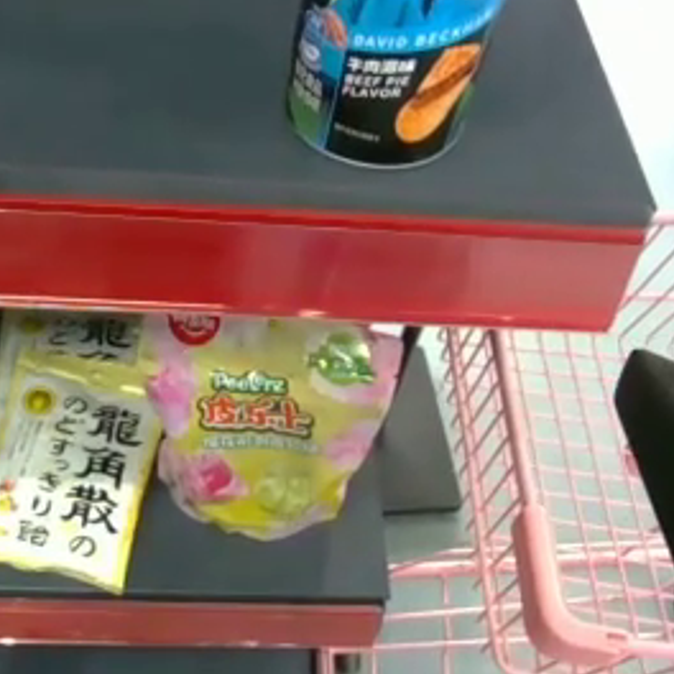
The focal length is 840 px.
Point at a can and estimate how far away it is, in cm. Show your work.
Position in the image: (391, 37)
Edges: (293, 41), (481, 62)
Span in the image = sqrt((481 - 293)**2 + (62 - 41)**2) = 189 px
Physical span ~ 6.1 cm
Depth = focal length * physical span / span in the image = 840 * 6.1 / 189 = 27.1 cm
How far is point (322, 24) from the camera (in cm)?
26.2
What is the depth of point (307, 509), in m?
0.647
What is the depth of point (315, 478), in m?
0.616
